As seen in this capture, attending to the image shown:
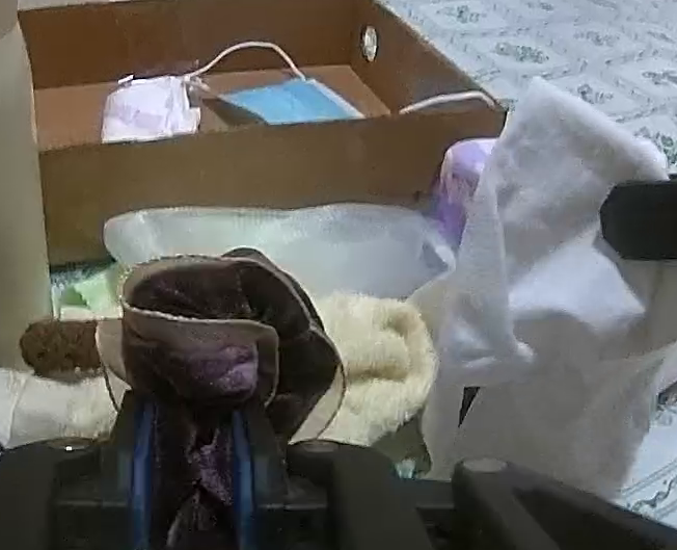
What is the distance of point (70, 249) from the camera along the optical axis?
33.9 cm

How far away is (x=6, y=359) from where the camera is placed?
0.929 feet

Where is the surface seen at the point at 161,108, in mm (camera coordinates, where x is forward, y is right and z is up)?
(433, -102, 97)

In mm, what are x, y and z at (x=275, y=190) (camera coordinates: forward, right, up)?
(362, -29, 40)

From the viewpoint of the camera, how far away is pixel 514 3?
2.383ft

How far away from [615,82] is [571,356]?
1.548 ft

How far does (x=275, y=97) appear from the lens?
0.515 m

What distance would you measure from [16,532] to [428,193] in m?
0.337

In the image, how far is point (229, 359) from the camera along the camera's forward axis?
12.9cm

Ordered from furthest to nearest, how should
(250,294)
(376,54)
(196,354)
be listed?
1. (376,54)
2. (250,294)
3. (196,354)

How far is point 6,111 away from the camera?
236 mm

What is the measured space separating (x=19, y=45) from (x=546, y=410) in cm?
20.3

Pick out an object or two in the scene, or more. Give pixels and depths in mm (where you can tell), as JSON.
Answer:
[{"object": "white cloth", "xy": [540, 291], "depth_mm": 189}, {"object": "open box", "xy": [270, 178], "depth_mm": 358}, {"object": "dark scrunchie", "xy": [222, 333]}]

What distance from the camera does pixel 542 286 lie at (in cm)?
18.9

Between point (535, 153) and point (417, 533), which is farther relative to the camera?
point (535, 153)

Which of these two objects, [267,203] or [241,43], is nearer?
[267,203]

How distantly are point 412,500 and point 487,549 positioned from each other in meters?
0.013

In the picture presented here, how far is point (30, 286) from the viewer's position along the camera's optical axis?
0.281 meters
